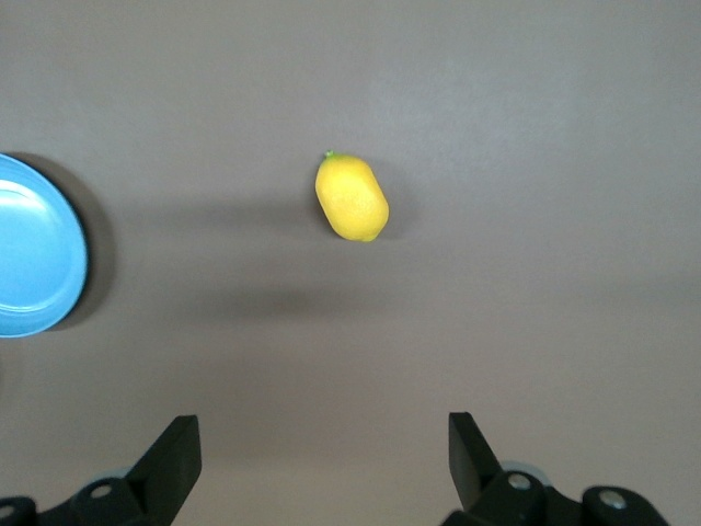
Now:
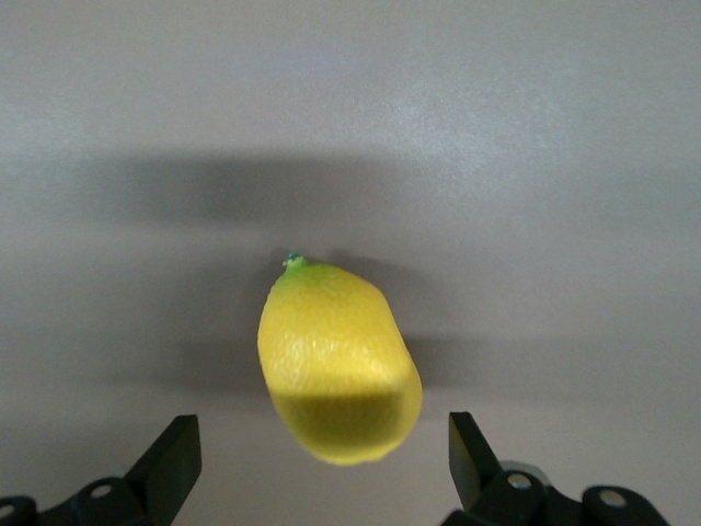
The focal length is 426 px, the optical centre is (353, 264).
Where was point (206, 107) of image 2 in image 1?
[290, 84]
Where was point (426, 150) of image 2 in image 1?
[390, 99]
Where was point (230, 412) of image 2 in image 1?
[302, 236]
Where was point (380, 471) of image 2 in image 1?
[378, 265]
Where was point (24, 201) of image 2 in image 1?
[205, 133]
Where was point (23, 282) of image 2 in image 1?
[202, 173]
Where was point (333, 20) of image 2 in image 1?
[346, 42]
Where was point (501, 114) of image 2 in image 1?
[423, 80]
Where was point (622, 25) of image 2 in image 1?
[473, 38]
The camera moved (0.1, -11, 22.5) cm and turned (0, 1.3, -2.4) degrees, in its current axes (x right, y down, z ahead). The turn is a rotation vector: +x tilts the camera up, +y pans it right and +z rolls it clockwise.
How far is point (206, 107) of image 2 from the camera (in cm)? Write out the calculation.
Match in image 1: (290, 84)
Lens distortion: small
Corrected for the turn = (290, 84) rotated by (0, -1.3, 2.4) degrees = (288, 81)
Parallax in x = 288 − 206 = 82 px
Pixels from centre = 288 − 353 = -65 px
Depth = (focal length × move right − pixels from centre × move ahead) ÷ parallax = (426 × 0.1 − (-65) × 22.5) ÷ 82 = (42.6 − (-1462.5)) ÷ 82 = 1505.1 ÷ 82 = 18.4 cm
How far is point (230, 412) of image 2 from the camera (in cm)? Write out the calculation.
Match in image 1: (302, 236)
Lens distortion: small
Corrected for the turn = (302, 236) rotated by (0, -1.3, 2.4) degrees = (293, 234)
Parallax in y = 234 − 412 = -178 px
Pixels from centre = 234 − 264 = -30 px
Depth = (focal length × move down − pixels from centre × move ahead) ÷ parallax = (426 × (-11) − (-30) × 22.5) ÷ (-178) = (-4686 − (-675)) ÷ (-178) = -4011 ÷ (-178) = 22.5 cm
